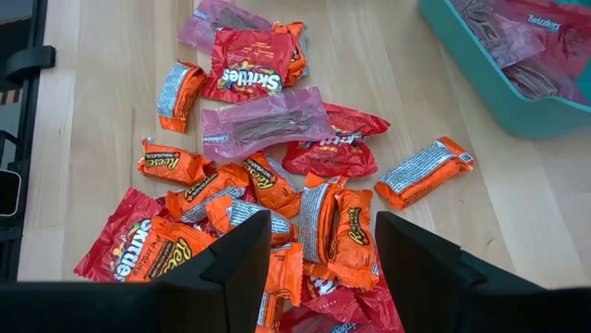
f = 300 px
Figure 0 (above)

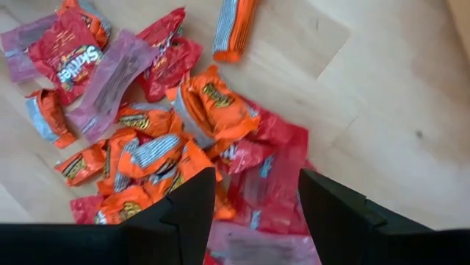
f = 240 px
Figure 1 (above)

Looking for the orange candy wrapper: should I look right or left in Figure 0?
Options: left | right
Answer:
right
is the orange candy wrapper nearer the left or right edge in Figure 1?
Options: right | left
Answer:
left
